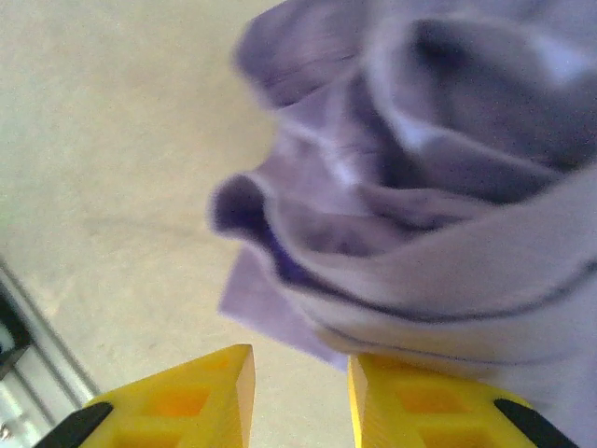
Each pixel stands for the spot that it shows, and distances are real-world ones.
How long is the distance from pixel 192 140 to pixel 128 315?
0.105 m

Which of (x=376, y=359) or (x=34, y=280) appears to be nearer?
(x=376, y=359)

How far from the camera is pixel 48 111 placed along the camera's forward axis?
0.202 m

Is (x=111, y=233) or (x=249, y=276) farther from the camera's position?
(x=111, y=233)

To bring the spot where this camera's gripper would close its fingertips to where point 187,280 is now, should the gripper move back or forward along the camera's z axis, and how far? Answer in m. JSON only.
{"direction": "forward", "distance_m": 0.094}

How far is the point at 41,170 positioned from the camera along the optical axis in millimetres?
209

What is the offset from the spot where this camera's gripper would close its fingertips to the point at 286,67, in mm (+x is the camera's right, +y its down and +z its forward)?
(-4, -91, 36)

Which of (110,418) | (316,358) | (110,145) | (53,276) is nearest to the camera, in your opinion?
(110,418)

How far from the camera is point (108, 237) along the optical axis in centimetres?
20.0

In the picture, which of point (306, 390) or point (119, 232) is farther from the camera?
point (119, 232)

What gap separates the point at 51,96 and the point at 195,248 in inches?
4.69

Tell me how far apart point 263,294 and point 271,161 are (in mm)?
62

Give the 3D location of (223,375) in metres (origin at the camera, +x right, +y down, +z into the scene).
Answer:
(-0.014, 0.030, 0.074)

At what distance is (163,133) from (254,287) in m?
0.087

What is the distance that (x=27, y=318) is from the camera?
231mm

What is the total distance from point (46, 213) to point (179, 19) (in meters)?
0.135

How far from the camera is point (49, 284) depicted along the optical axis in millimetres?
220

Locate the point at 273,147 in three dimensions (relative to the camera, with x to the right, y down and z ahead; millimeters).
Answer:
(-9, -34, 160)

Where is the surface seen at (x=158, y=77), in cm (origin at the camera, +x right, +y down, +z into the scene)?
(-6.6, -7.2, 17.7)

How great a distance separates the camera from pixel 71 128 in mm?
198

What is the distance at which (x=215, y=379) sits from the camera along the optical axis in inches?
2.85

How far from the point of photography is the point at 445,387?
0.225 feet

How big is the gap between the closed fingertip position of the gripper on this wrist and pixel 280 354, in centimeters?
8.8

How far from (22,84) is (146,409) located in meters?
0.221

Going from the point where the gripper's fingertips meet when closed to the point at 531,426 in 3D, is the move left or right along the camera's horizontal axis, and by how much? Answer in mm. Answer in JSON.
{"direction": "right", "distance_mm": 35}

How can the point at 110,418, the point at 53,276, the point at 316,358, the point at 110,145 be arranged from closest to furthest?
1. the point at 110,418
2. the point at 316,358
3. the point at 110,145
4. the point at 53,276

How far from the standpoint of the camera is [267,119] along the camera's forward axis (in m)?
0.161
